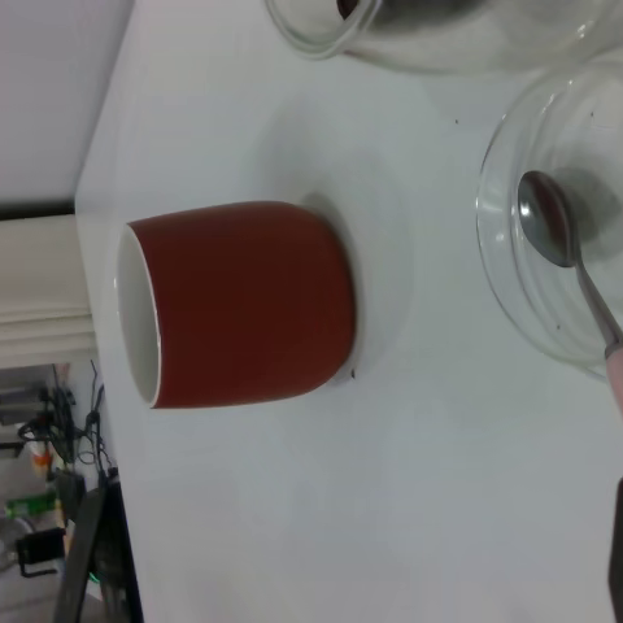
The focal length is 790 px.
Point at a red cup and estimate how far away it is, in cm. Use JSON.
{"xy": [238, 297], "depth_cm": 32.0}
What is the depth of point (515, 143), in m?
0.246
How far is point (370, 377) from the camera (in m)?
0.351
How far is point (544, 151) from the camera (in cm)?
23.5
